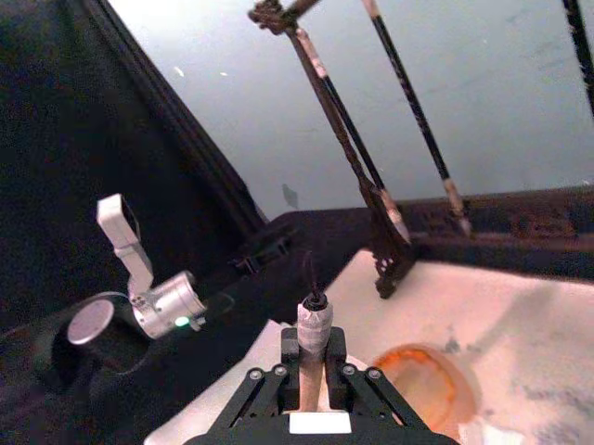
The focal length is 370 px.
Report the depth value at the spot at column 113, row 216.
About 34.7 centimetres.
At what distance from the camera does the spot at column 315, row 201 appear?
87.6 centimetres, roughly.
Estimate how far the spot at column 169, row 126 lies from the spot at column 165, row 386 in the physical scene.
roughly 69.3 centimetres
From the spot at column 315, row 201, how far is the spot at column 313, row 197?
My estimate is 1.1 centimetres.
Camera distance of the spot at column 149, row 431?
The camera is 49.0 centimetres from the spot at column 149, row 431.
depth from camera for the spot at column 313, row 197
Looks like 87.0 centimetres.
